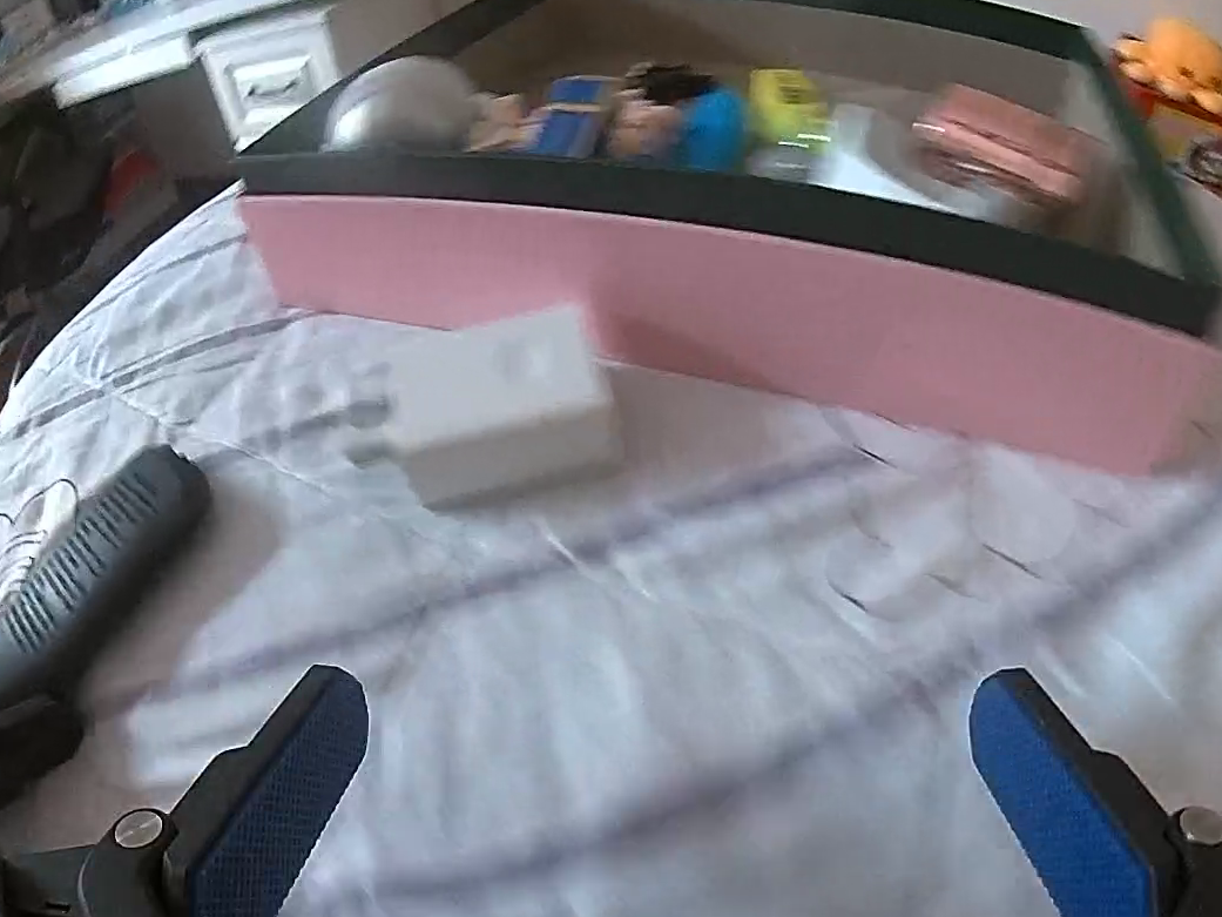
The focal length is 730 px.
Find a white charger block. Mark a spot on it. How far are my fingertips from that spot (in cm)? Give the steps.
Where the fingertips would meet: pixel (667, 669), depth ≈ 12.9 cm
White charger block: pixel (504, 404), depth ≈ 15.6 cm
Forward = object depth - fingertip depth = 15.6 - 12.9 = 2.7 cm
Right of the fingertips ≈ -3.6 cm
Down from the fingertips ≈ -5.1 cm
Distance = √(forward² + right² + down²) = √(2.7² + (-3.6)² + (-5.1)²) = 6.8 cm
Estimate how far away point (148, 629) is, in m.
0.141
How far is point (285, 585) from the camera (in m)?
0.149
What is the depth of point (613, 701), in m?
0.132
